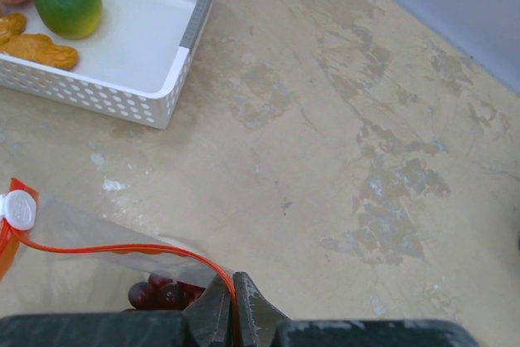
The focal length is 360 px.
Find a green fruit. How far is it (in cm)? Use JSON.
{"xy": [68, 6], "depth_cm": 39.6}
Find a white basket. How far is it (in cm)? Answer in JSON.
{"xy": [156, 55], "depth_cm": 44.1}
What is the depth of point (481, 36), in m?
0.473
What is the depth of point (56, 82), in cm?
36.1
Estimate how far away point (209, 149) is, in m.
0.412
